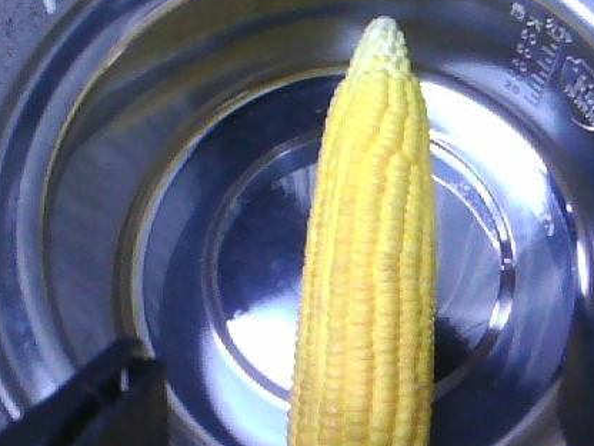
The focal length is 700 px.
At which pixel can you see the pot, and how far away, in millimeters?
[80, 150], 251 millimeters

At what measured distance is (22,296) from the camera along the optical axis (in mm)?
217

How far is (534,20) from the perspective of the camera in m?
0.254

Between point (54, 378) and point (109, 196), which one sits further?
point (109, 196)

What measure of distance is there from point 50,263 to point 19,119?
48 millimetres

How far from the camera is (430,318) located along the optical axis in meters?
0.232

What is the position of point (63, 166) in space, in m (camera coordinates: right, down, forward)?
(-0.078, -0.019, 0.244)

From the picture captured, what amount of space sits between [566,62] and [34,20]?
31.0 cm

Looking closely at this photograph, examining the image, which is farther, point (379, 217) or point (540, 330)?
point (540, 330)

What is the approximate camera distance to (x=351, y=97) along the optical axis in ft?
0.871

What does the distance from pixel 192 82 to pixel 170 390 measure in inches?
4.89

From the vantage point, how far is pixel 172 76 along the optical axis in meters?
0.280

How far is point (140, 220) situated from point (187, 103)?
5.2 centimetres

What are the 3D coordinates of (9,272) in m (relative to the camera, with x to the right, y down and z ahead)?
(-0.086, 0.014, 0.219)

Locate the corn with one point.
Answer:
[371, 279]

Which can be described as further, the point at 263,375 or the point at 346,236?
the point at 263,375

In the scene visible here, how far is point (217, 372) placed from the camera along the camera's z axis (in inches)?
11.89

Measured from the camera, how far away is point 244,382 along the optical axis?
30.2 cm

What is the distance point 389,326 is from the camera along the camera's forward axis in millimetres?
218
